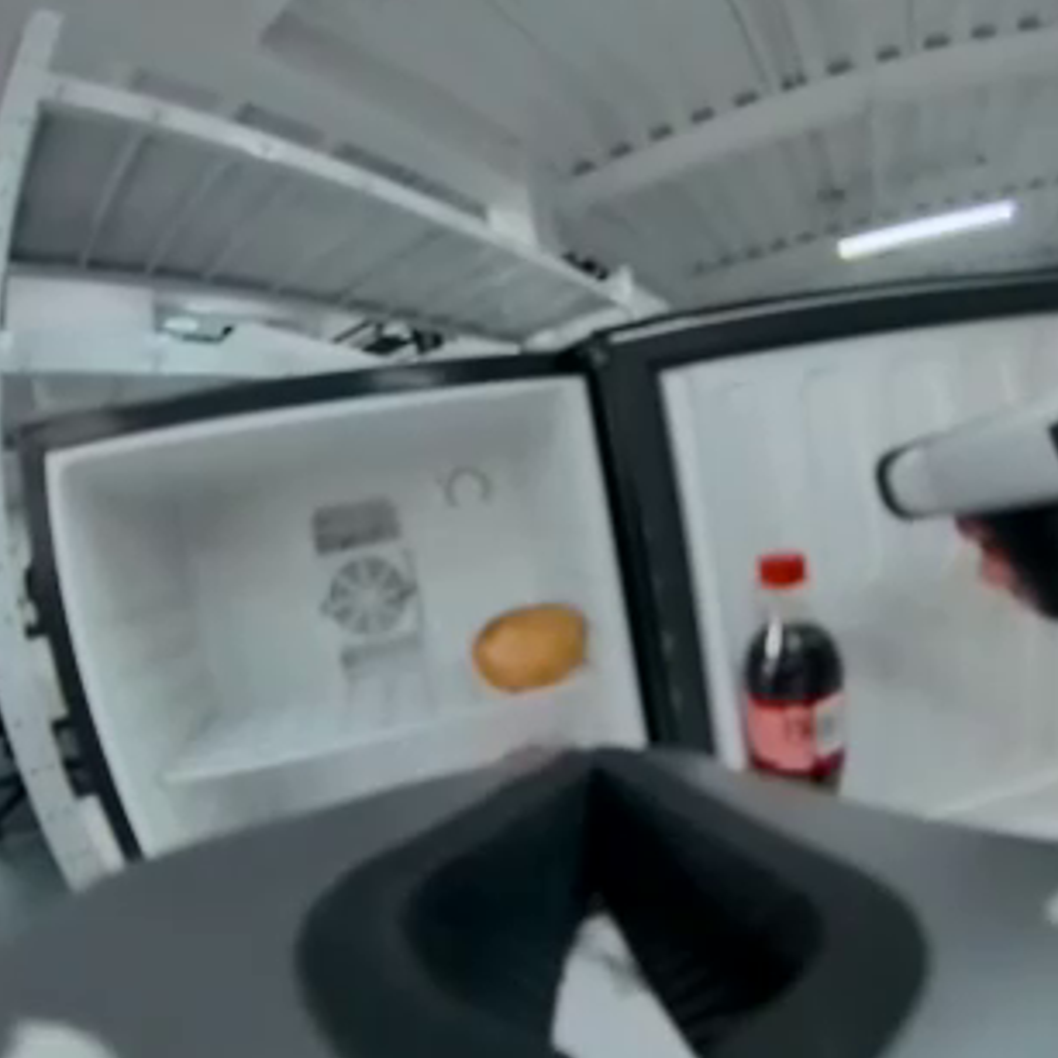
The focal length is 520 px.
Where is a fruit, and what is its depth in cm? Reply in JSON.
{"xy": [532, 642], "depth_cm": 39.0}
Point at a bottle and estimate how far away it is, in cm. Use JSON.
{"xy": [790, 684], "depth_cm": 27.7}
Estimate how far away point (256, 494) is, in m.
0.458
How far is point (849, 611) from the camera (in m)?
0.327
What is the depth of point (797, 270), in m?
4.068
